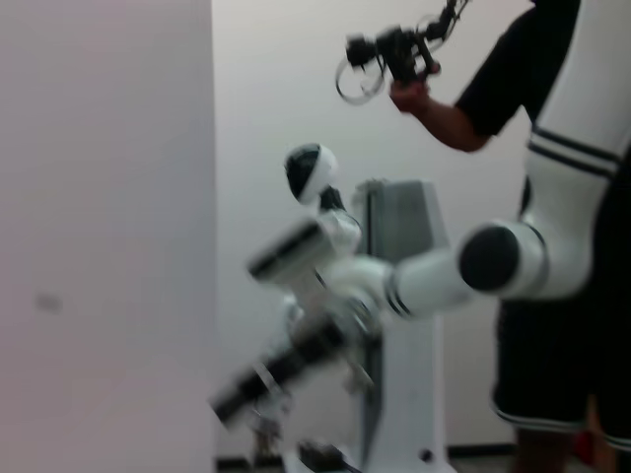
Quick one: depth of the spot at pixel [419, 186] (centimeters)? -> 199.2
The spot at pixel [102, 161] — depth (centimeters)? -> 74.4
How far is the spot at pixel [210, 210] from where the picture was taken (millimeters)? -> 775
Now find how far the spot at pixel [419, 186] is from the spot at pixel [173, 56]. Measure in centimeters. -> 134.3
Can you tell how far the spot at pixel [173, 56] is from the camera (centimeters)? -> 76.3
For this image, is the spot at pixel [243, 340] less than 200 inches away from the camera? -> yes
